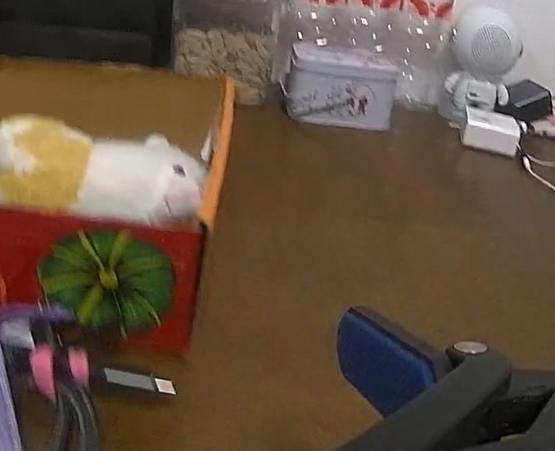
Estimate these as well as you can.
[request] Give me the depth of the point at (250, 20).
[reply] Approximately 56.4 centimetres
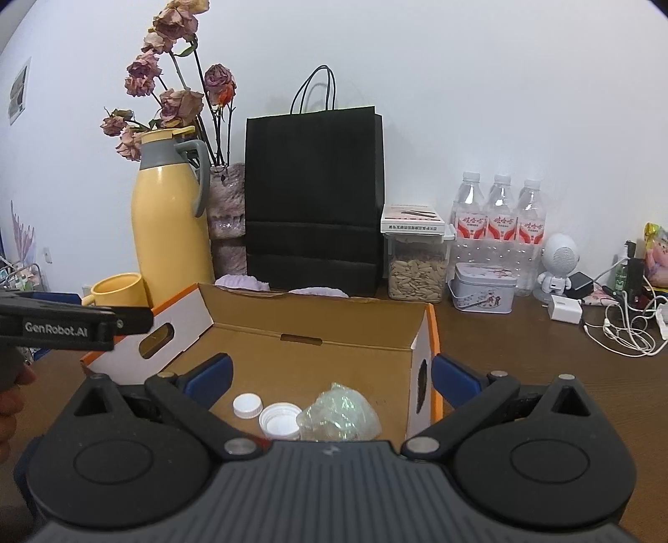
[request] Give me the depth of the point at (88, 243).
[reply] Approximately 92.5 centimetres
